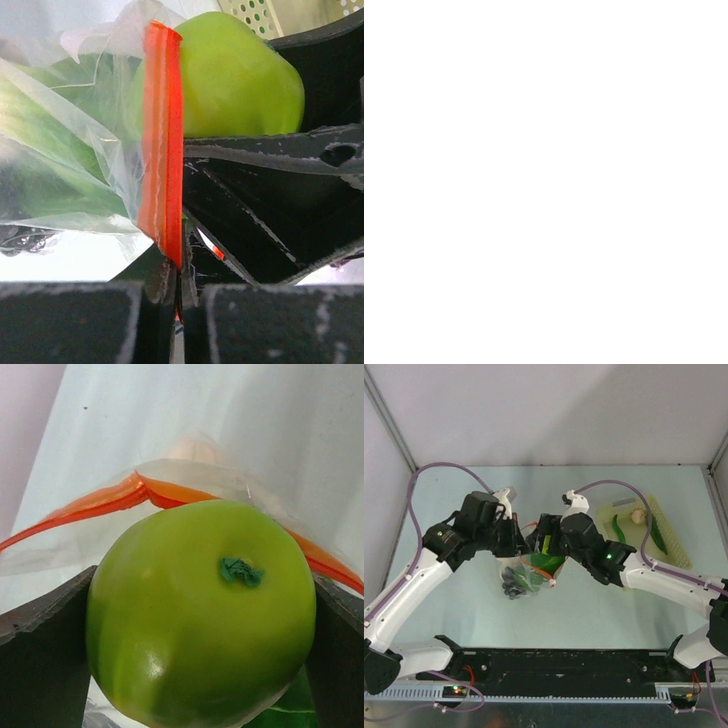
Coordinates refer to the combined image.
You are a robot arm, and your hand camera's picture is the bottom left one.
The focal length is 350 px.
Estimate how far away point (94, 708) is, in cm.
42.5
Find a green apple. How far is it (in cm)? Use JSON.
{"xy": [199, 614], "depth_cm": 8.8}
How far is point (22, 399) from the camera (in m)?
0.586
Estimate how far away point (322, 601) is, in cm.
11.2
